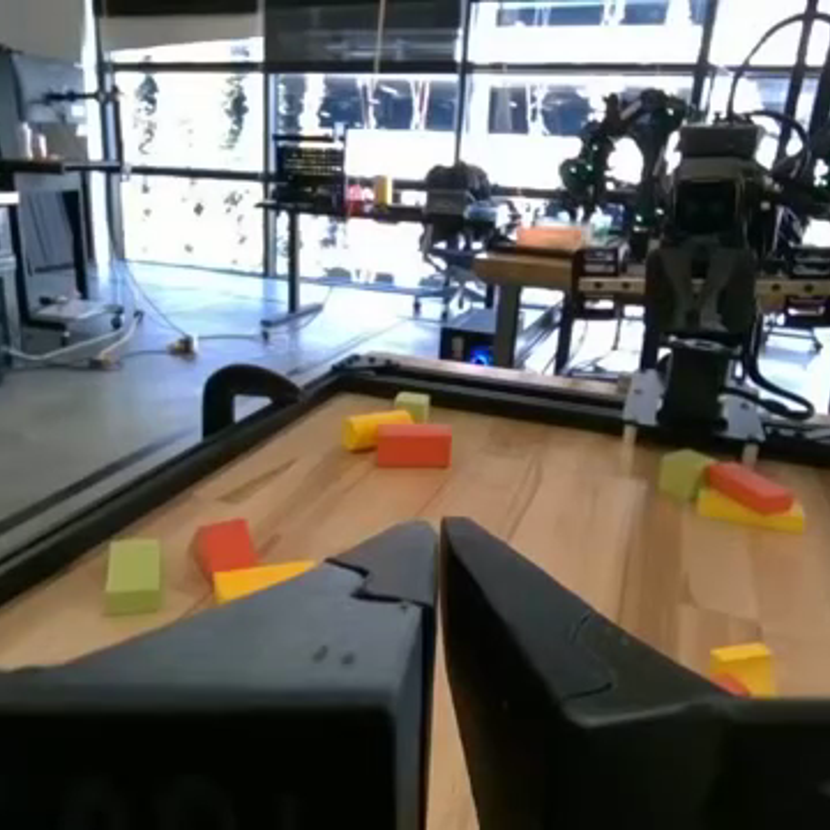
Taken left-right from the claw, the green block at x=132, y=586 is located 14 cm to the left.
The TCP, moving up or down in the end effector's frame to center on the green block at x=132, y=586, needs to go 17 cm down.
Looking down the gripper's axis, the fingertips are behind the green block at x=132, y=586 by 27 cm.
